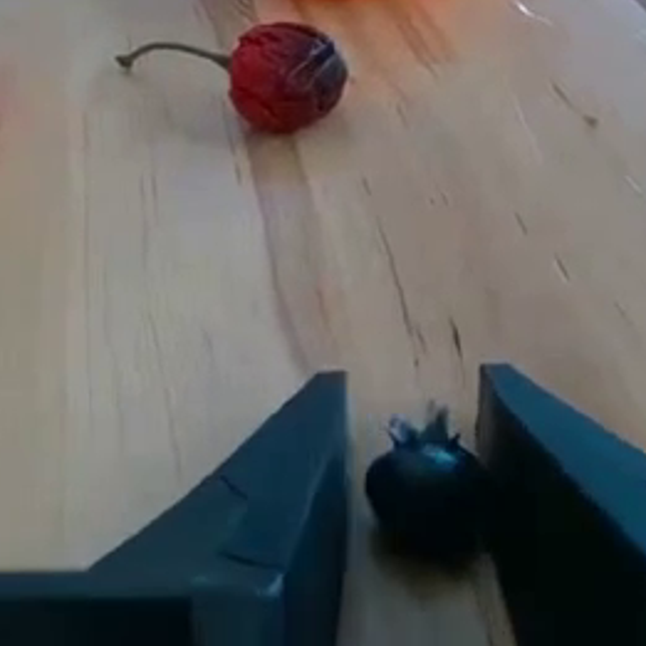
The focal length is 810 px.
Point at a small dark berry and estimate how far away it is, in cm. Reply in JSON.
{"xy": [419, 488], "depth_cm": 9.7}
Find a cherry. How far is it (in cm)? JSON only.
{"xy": [285, 75], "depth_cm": 15.6}
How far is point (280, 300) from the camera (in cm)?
13.1
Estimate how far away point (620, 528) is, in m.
0.06
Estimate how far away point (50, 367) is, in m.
0.12
